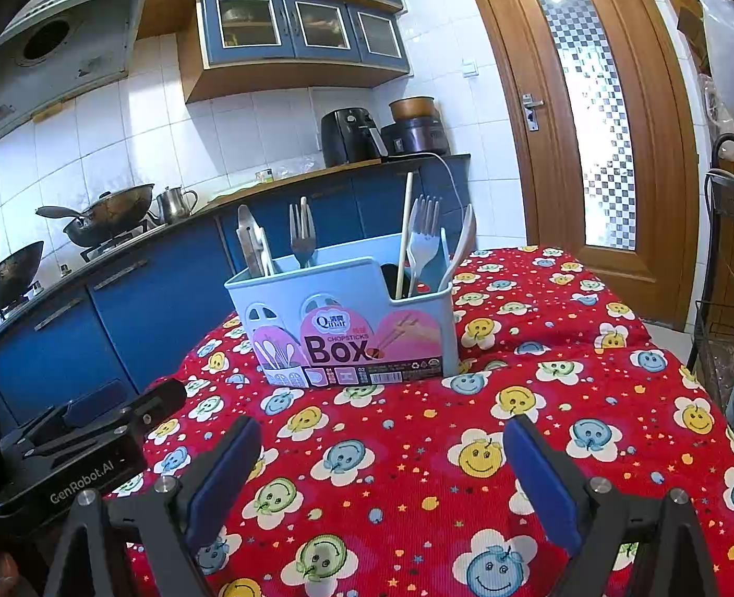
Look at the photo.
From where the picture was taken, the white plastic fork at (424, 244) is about 26.1 cm away.
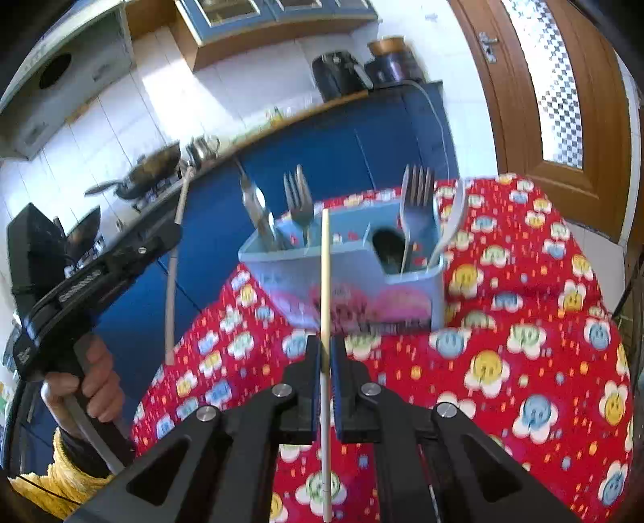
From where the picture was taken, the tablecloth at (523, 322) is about 17.3 cm away.
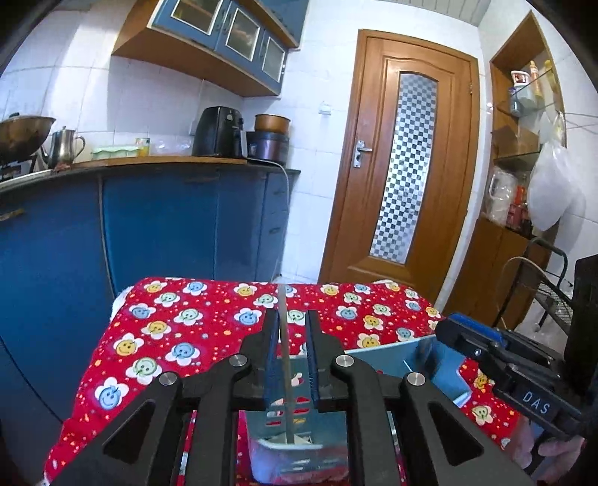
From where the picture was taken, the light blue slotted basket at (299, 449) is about 7.6 cm away.
